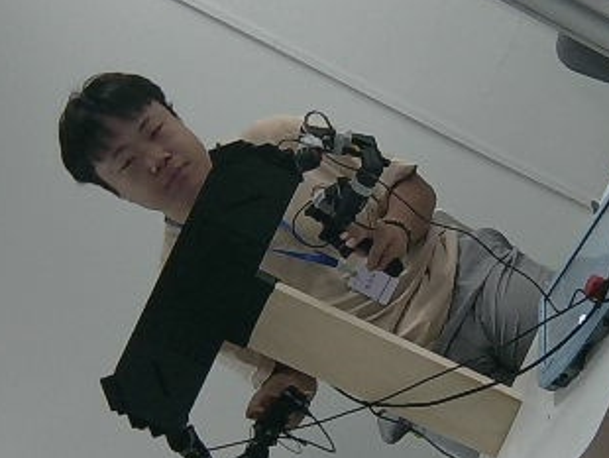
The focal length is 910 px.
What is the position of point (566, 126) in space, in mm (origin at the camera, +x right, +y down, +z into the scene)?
(767, -301, 2619)

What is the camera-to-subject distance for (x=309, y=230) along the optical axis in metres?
1.569

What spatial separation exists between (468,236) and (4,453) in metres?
1.568

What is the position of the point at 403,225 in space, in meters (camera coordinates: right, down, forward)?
(0.178, -0.007, 1.633)

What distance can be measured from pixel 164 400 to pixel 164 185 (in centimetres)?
51.3

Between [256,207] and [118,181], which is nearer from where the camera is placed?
[256,207]

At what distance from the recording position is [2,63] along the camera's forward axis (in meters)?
2.627

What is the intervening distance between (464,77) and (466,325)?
1.197 m

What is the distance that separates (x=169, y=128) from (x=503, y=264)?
656 millimetres

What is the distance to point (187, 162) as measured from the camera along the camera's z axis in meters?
1.709

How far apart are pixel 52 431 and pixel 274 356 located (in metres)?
1.513

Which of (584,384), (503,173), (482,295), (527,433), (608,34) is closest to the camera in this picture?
(608,34)

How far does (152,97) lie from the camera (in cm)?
170.6

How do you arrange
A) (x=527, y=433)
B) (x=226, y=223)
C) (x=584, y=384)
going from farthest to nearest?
(x=226, y=223) → (x=527, y=433) → (x=584, y=384)

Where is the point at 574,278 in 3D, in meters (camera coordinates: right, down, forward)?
(0.365, 0.066, 1.204)

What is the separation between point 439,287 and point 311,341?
1.358 feet

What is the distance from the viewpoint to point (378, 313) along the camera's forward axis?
1656 mm

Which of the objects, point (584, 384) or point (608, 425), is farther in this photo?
point (584, 384)

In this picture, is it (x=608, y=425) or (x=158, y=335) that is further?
(x=158, y=335)

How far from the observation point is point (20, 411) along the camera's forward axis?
103.18 inches

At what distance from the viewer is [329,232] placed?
4.830ft

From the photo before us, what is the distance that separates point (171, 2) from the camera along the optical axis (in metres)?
2.626

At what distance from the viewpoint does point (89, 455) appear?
8.589 feet
